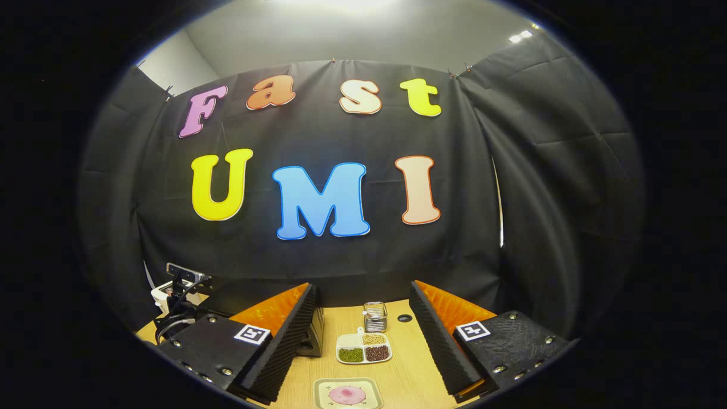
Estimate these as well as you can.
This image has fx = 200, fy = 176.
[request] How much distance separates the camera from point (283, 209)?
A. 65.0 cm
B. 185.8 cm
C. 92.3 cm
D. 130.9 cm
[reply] A. 65.0 cm
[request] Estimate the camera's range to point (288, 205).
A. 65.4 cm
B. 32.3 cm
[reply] A. 65.4 cm
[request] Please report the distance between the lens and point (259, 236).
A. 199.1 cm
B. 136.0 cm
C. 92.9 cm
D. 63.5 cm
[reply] D. 63.5 cm
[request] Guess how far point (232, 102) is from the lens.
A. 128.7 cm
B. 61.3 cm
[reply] B. 61.3 cm
